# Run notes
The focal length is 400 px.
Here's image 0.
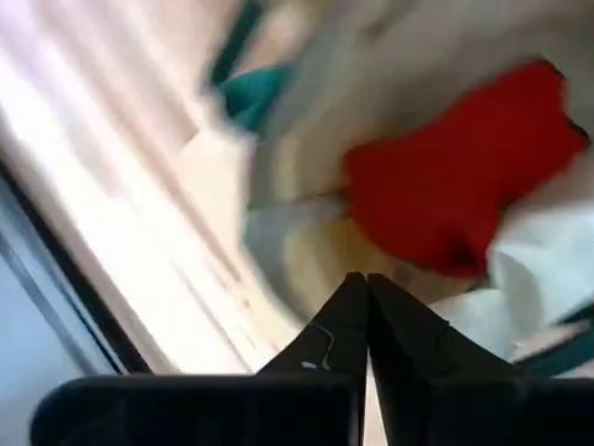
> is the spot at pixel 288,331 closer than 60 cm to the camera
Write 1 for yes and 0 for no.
1
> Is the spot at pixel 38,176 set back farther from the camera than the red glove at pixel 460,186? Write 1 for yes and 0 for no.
1
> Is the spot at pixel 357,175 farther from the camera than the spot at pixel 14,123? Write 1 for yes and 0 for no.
0
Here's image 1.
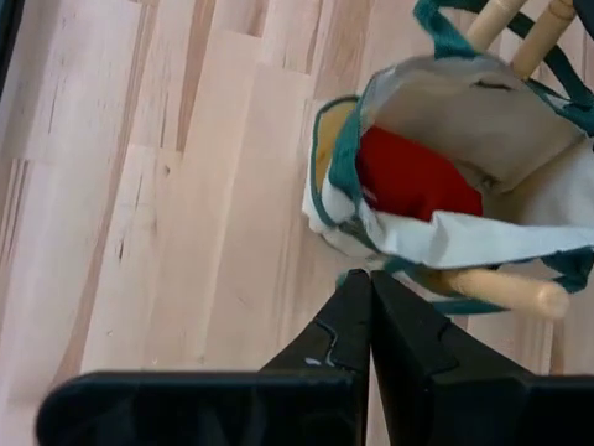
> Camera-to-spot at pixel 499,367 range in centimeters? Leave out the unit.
5.6
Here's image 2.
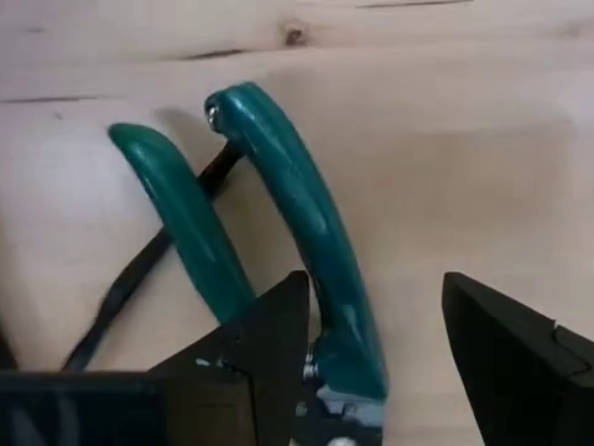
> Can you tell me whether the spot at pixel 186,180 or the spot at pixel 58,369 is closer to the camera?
spot at pixel 186,180
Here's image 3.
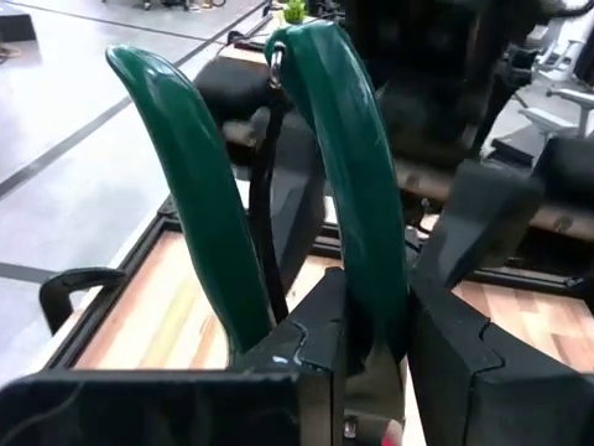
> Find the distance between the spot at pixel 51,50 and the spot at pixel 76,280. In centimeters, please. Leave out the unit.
424.4
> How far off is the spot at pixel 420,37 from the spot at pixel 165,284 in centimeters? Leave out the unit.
53.1
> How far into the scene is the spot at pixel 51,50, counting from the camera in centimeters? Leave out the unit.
391.1
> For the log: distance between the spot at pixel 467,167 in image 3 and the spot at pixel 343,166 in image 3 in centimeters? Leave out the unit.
7.6
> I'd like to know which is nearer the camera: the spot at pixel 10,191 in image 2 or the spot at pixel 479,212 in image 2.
spot at pixel 479,212 in image 2
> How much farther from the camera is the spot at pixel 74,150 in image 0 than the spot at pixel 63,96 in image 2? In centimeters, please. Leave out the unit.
25.0
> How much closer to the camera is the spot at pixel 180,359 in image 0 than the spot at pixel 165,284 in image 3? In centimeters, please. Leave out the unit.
22.3
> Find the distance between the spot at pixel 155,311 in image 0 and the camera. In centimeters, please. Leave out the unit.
37.2
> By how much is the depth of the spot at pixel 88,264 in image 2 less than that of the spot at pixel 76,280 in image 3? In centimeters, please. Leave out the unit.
39.5
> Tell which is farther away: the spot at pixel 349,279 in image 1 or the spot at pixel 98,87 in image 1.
spot at pixel 98,87 in image 1
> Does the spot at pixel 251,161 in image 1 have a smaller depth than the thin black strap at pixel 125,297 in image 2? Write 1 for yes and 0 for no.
0
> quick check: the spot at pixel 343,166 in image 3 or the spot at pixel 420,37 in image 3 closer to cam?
spot at pixel 343,166 in image 3
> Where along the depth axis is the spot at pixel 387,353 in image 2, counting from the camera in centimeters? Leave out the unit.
13.3
